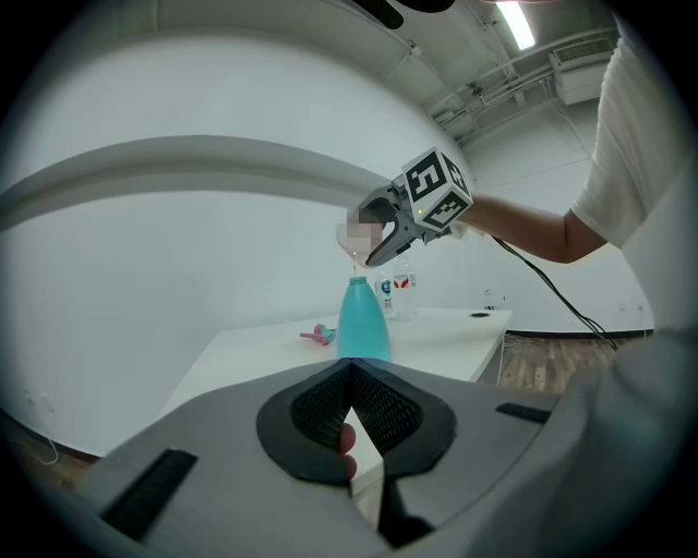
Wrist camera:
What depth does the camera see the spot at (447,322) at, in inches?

Roughly 16.7 inches.

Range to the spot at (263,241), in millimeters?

Approximately 640 millimeters.

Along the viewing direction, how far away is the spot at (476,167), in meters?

1.794 meters from the camera.

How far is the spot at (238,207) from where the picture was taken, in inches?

That's 23.1 inches.

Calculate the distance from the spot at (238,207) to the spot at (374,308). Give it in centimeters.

approx 72.5 centimeters

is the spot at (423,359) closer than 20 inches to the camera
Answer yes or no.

yes

